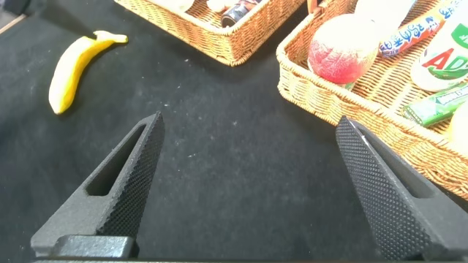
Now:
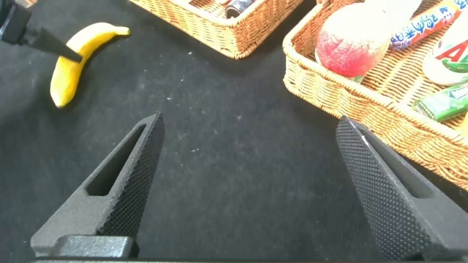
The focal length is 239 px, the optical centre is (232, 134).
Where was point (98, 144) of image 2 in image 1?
[96, 150]
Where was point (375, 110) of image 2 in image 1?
[365, 116]
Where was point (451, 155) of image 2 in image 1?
[437, 159]
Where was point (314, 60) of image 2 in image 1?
[307, 67]
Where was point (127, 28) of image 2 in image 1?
[125, 36]
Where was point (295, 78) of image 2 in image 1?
[288, 85]
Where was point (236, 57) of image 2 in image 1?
[232, 64]
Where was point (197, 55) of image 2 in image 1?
[193, 63]
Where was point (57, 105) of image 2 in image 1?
[55, 112]
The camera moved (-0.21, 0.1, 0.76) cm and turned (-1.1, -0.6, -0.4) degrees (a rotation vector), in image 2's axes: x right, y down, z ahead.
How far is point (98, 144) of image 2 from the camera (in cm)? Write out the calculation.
Same point in image 1: (96, 150)
Lens distortion: small
Corrected for the turn = (96, 150) rotated by (1.1, 0.6, 0.4) degrees = (99, 144)
Disparity in x = 99 - 98 = 1 px, too small to triangulate
Estimated depth ~ 34.9 cm
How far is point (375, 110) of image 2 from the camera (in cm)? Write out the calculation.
Same point in image 1: (365, 116)
Lens distortion: small
Corrected for the turn = (365, 116) rotated by (1.1, 0.6, 0.4) degrees = (369, 112)
Disparity in x = 369 - 375 = -6 px, too small to triangulate
Estimated depth ~ 23.7 cm
